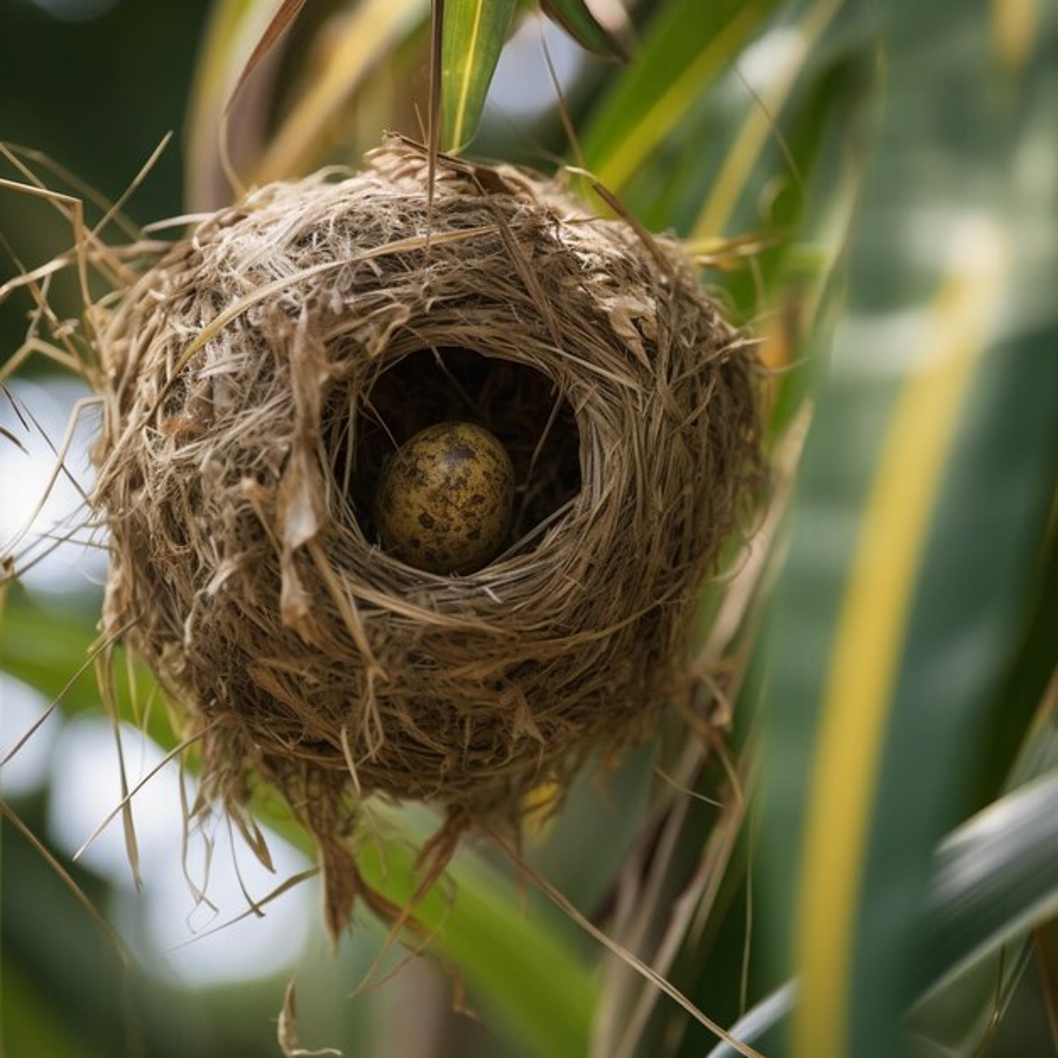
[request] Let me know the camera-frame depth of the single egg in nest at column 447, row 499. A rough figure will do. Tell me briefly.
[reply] Estimated at 30 centimetres.
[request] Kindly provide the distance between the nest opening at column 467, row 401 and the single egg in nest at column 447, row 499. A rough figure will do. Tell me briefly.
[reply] I'd say 4 centimetres.
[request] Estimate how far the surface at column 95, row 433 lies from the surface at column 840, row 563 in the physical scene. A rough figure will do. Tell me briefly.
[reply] About 11 centimetres.
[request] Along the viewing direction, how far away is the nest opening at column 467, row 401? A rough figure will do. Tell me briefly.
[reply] Around 34 centimetres.
